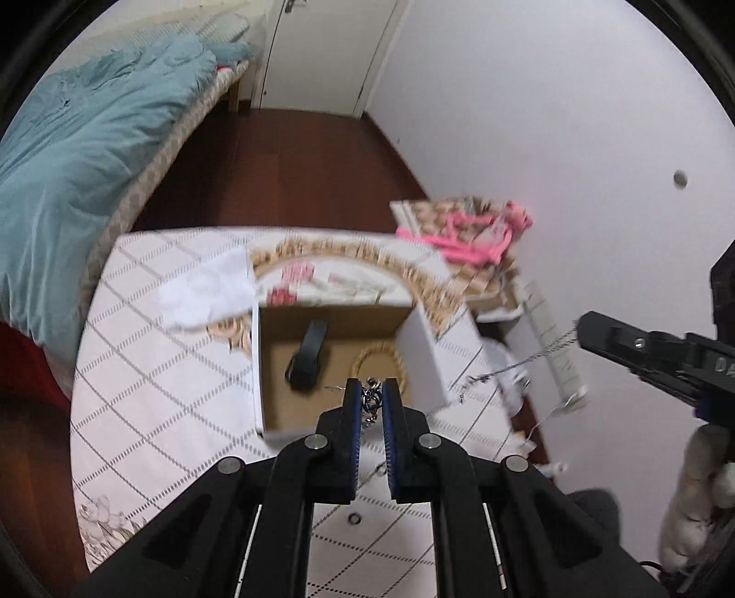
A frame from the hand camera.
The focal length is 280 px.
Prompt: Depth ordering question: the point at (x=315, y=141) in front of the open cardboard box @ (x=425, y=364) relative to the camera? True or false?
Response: false

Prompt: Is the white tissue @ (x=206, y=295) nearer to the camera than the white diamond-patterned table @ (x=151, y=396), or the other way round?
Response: It looks like the white diamond-patterned table is nearer.

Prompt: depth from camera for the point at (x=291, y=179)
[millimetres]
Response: It's about 1213mm away.

